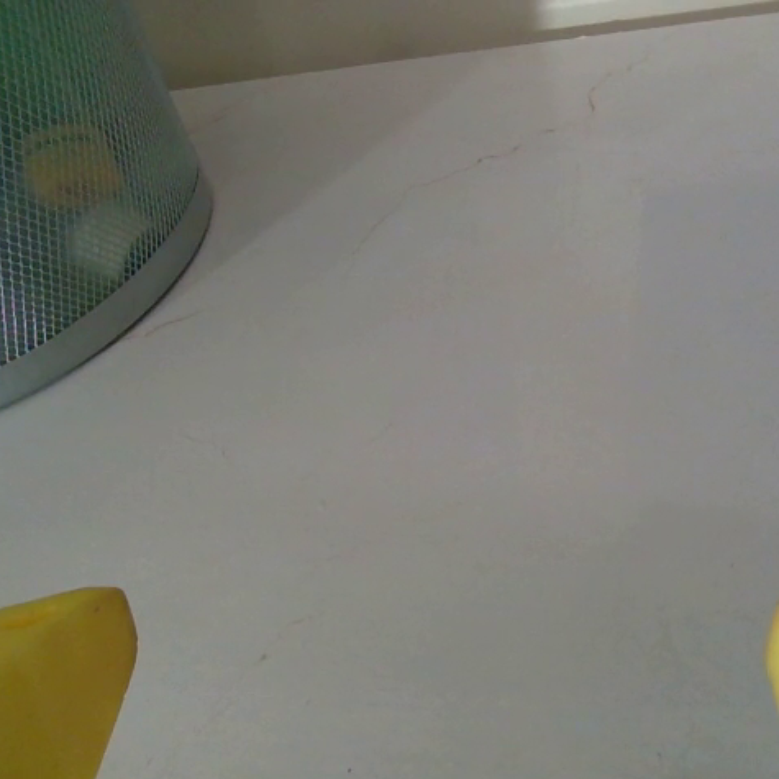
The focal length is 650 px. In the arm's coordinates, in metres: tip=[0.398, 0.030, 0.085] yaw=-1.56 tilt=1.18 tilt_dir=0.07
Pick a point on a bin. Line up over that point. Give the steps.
Bin: pixel (35, 197)
Spot straight below the gripper: (498, 738)
Offset right in the image ≈ -0.141 m
Offset up in the image ≈ 0.155 m
Image right, in the arm's axes = (cos(yaw), sin(yaw)) = (cos(-1.56), sin(-1.56)) = (0.011, -1.000)
Image up, in the arm's axes = (-sin(yaw), cos(yaw)) = (1.000, 0.011)
Move = offset right · image right + offset up · image up = -0.141 · (0.011, -1.000) + 0.155 · (1.000, 0.011) = (0.153, 0.143) m
Goal = tip + move = (0.398, 0.030) + (0.153, 0.143) = (0.551, 0.173) m
Length of the move = √(0.153² + 0.143²) = 0.209 m
Lined up before moving (within 0.02 m)? 0.209 ≥ 0.02, so no
